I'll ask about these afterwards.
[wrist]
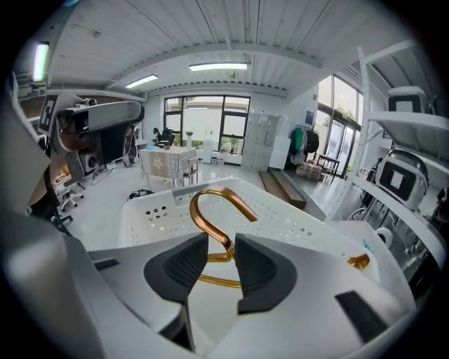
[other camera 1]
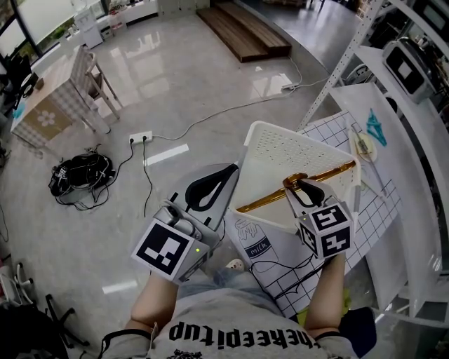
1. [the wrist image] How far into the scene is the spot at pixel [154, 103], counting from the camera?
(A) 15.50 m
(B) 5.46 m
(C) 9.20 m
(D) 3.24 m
(D) 3.24 m
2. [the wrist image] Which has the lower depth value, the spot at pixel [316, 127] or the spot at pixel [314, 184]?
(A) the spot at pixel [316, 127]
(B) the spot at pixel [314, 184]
(B) the spot at pixel [314, 184]
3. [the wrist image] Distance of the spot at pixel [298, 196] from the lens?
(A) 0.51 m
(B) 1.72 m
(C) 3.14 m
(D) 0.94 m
(B) 1.72 m
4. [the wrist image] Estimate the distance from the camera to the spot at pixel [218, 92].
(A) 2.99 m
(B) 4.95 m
(A) 2.99 m
